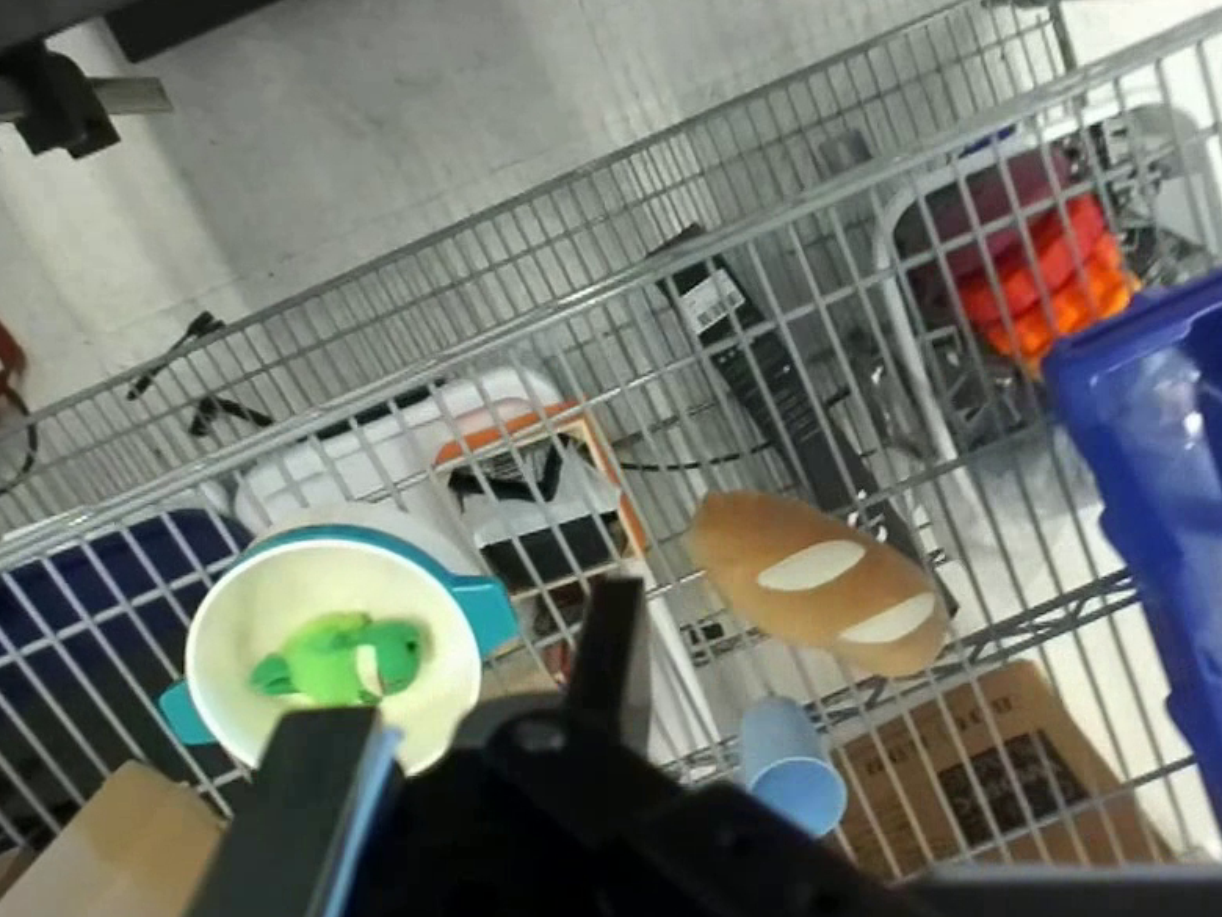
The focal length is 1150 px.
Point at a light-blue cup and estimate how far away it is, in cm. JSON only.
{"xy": [782, 739], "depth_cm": 55.7}
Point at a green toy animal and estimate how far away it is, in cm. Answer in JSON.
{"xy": [345, 657], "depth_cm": 52.6}
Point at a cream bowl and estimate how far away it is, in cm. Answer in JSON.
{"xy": [296, 576], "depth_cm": 51.5}
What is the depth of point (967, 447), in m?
1.047
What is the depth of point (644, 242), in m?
1.122
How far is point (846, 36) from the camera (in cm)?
114.4
